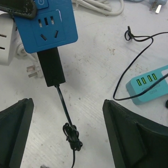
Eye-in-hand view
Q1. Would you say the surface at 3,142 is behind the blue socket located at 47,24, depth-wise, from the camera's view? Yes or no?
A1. no

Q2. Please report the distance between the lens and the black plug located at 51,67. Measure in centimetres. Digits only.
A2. 18.4

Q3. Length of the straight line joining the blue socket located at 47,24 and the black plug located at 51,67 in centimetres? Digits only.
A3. 5.2

